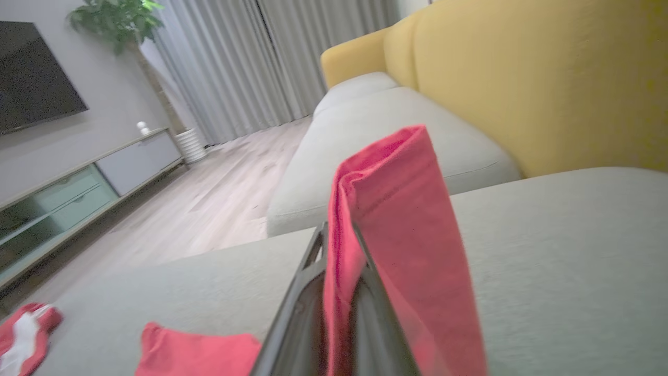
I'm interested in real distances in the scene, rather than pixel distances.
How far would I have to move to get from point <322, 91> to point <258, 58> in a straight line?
The distance is about 896mm.

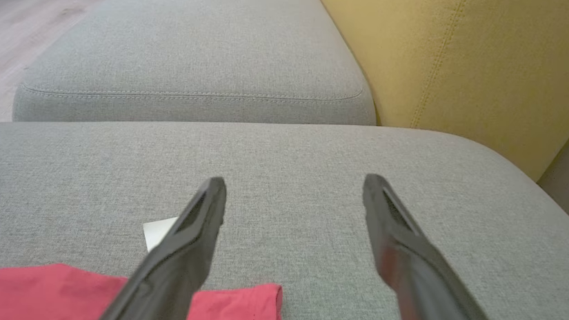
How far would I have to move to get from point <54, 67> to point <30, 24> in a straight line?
The distance is about 1413mm.

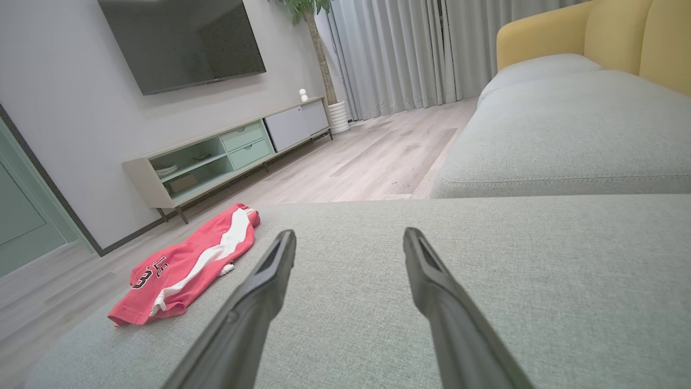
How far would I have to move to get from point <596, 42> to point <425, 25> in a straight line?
The distance is about 2006mm.

